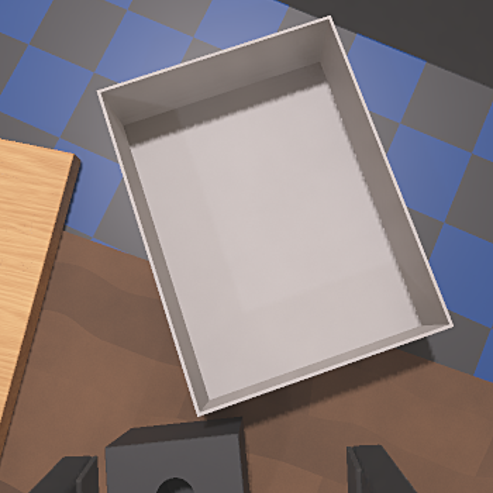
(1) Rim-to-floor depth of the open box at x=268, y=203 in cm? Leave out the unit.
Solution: 5.2
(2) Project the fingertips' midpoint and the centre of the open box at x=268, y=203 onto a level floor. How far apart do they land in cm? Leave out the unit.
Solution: 10.1
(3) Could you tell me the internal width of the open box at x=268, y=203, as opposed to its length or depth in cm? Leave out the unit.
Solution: 12.8
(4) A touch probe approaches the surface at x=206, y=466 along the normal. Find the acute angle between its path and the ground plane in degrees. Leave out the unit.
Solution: 90
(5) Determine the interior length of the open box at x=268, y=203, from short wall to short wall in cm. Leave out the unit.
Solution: 17.1
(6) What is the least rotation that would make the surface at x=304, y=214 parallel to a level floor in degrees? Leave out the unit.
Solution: 0
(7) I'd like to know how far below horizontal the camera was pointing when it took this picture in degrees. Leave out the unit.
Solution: 82
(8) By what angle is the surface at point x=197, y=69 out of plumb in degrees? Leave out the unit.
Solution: 0
